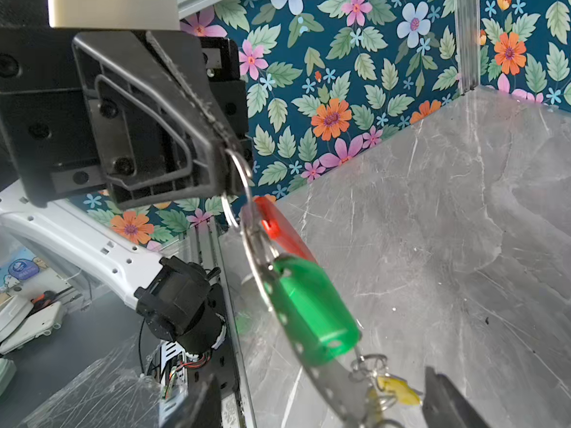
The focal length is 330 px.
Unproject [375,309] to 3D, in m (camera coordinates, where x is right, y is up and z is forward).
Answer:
(0.130, -0.127, 0.457)

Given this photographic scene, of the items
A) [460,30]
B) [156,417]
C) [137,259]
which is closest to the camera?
[137,259]

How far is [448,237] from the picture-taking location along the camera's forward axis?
0.486m

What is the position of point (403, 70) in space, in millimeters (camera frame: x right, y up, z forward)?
(290, 327, 757)

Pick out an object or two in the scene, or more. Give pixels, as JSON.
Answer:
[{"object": "grey keyring", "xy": [336, 387]}]

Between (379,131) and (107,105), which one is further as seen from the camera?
(379,131)

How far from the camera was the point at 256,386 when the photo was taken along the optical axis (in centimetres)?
45.3

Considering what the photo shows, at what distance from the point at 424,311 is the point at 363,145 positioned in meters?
0.497

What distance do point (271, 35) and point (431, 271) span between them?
51.6 cm

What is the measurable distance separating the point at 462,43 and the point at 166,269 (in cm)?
80.2

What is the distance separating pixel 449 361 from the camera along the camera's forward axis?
368 mm

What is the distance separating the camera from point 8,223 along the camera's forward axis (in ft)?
1.343

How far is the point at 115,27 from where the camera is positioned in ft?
0.470

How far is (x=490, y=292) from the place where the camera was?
40.2cm

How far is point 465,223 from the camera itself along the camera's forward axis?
0.491 meters

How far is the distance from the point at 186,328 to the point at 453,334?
349 millimetres

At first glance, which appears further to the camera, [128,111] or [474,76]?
[474,76]

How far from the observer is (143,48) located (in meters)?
0.123
